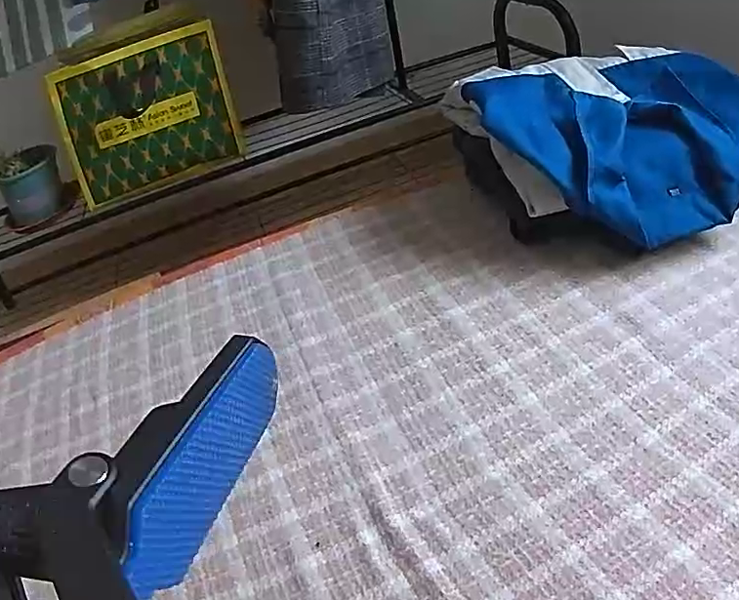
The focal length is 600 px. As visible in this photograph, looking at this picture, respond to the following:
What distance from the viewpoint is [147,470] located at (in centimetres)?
8.4

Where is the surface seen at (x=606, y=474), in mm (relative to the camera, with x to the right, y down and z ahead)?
(146, 120, 363)

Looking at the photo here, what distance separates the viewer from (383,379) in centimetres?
48.2

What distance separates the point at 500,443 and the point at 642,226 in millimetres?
239

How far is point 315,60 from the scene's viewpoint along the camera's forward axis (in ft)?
3.094

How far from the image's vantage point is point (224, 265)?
26.68 inches

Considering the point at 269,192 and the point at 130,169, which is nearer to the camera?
the point at 130,169

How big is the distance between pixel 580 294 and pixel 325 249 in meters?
0.281

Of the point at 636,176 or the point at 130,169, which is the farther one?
the point at 130,169

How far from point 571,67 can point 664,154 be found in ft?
0.658

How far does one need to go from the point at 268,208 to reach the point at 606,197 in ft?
3.302

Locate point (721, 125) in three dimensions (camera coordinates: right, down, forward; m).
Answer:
(0.364, -0.175, 0.530)

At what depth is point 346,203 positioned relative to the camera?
133.4 centimetres

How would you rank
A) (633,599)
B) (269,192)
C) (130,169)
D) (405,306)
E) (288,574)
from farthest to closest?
(269,192) > (130,169) > (405,306) > (288,574) > (633,599)

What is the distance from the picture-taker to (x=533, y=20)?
1374mm

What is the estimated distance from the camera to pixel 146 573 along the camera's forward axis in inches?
2.98

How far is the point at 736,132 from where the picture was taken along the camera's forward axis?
0.522 meters

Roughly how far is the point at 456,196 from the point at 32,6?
85.7cm

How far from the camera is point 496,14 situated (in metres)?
1.400

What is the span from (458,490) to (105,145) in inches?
36.52

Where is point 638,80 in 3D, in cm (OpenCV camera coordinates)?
(30.2, -24.6, 59.9)

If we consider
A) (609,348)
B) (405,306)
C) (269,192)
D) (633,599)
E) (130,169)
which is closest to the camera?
(633,599)
